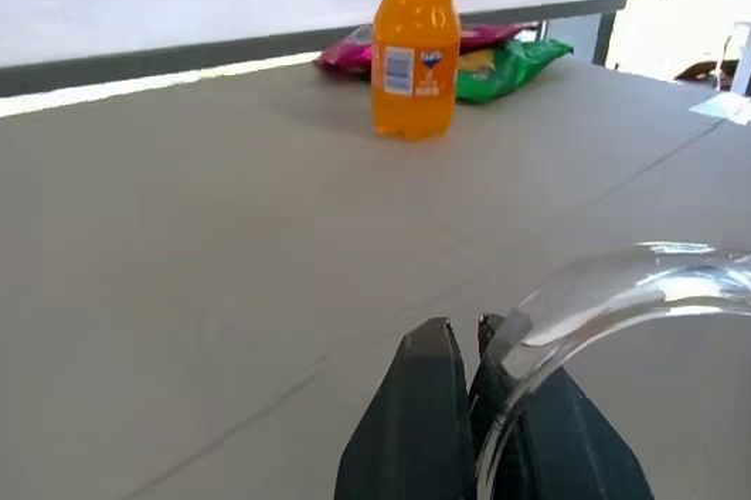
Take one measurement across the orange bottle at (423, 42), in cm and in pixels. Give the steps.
Real size ~ 6.0 cm
Endpoints: (373, 42), (459, 43)
Size in the image = sqrt((459 - 373)**2 + (43 - 42)**2) = 86 px
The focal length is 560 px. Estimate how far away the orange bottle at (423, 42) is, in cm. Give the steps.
Depth = focal length * real size / size in the image = 560 * 6.0 / 86 = 39.1 cm
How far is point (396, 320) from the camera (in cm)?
23.3
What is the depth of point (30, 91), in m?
0.549
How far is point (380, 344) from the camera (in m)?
0.220
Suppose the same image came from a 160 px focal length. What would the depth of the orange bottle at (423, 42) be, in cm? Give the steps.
Depth = focal length * real size / size in the image = 160 * 6.0 / 86 = 11.2 cm
